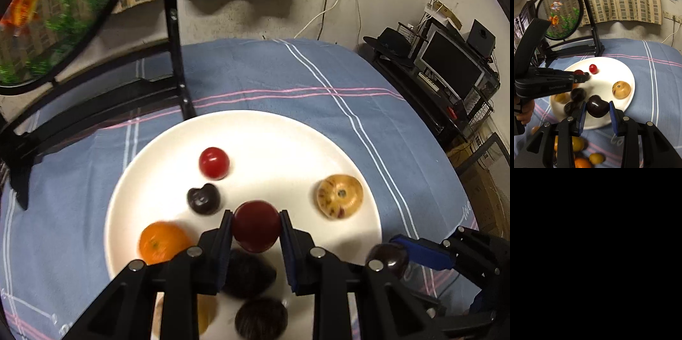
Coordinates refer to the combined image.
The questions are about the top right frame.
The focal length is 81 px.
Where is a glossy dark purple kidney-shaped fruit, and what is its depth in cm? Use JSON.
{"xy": [597, 106], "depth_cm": 10.8}
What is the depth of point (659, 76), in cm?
19.9
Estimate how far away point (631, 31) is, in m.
0.723
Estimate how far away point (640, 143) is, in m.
0.115
